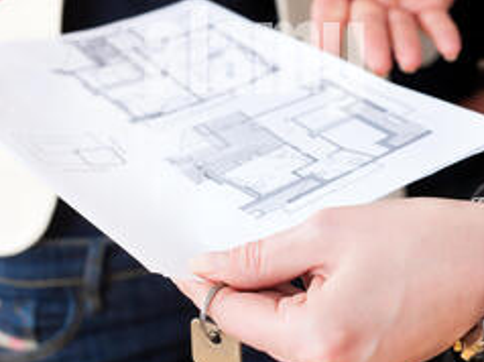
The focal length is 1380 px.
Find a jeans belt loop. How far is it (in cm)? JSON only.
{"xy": [94, 275], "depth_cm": 78.6}
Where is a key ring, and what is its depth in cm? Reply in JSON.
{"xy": [206, 316], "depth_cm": 58.0}
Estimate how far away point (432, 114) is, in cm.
67.3
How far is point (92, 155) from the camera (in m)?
0.640
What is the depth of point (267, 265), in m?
0.565
